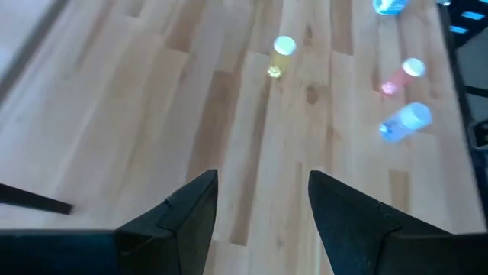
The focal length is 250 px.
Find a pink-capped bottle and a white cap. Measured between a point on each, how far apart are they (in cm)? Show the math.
Pink-capped bottle: pixel (412, 69), depth: about 33.8 cm
White cap: pixel (285, 45), depth: about 32.2 cm
Offset in the image plane: about 18.1 cm
Depth offset = 33.8 - 32.2 = 1.6 cm
Total distance = sqrt(offset in the image plane^2 + depth offset^2) = sqrt(18.1^2 + 1.6^2) = 18.2 cm
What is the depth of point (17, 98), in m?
0.307
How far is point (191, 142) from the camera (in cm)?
31.7
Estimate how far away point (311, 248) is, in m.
0.288
